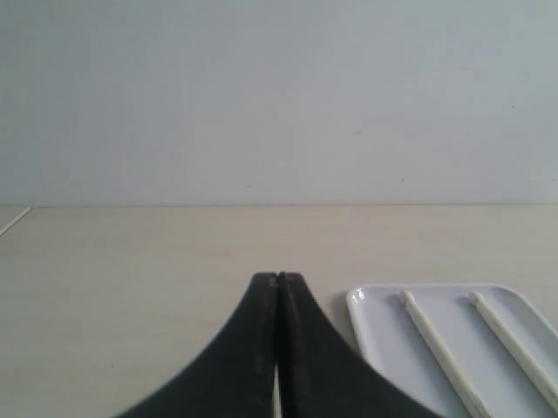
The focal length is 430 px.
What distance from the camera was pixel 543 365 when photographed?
15.33 inches

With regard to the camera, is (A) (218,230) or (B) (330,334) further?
(A) (218,230)

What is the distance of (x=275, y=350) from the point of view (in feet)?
0.307

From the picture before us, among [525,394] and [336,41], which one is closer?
[525,394]

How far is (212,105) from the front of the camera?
61.7 cm

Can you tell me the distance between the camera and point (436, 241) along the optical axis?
23.62 inches

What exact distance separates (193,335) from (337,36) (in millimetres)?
418

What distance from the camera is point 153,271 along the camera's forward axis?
0.525 meters

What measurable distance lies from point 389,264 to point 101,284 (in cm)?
34.8

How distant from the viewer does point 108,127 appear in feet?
2.048

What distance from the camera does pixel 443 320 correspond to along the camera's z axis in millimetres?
444

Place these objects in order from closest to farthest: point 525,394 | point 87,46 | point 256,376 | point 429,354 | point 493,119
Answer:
point 256,376, point 525,394, point 429,354, point 87,46, point 493,119

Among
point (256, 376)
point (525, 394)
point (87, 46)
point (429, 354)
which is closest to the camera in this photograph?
point (256, 376)

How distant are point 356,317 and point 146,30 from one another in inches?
17.35

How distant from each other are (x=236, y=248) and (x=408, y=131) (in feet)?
1.024

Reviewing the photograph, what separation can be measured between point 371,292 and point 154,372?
0.240m

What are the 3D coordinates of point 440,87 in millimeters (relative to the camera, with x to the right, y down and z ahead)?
(235, -148, 623)

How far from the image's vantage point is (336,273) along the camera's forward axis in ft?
1.713

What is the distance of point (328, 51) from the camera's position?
1.936 feet

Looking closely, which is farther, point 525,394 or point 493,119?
point 493,119

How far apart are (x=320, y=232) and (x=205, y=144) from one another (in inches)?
8.49

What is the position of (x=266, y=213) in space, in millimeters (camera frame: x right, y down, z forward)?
(-18, 38, 680)

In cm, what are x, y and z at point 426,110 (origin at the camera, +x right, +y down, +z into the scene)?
(22.1, -11.8, 63.7)
